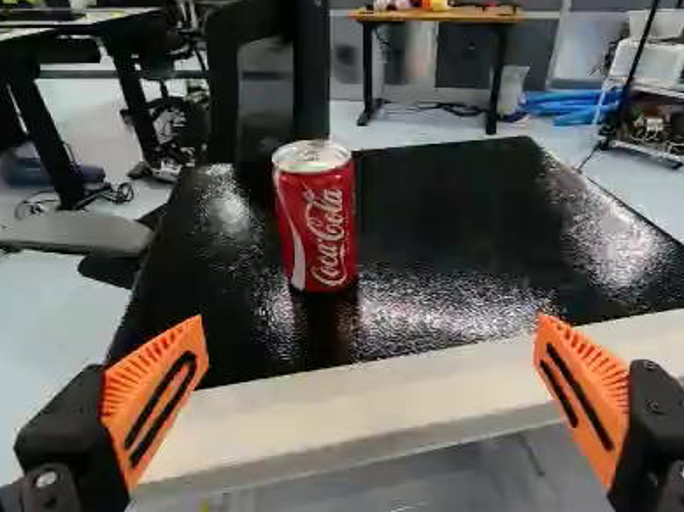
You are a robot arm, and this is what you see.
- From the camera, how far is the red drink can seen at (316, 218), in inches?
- I'd say 11.2 in.
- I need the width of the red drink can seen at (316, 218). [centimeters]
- roughly 5.5 cm
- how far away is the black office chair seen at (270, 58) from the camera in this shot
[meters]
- Around 0.671 m.
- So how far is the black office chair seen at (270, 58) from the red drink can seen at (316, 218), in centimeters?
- About 48.6 cm, straight-line.
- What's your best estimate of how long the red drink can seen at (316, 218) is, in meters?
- I make the red drink can seen at (316, 218) about 0.113 m.
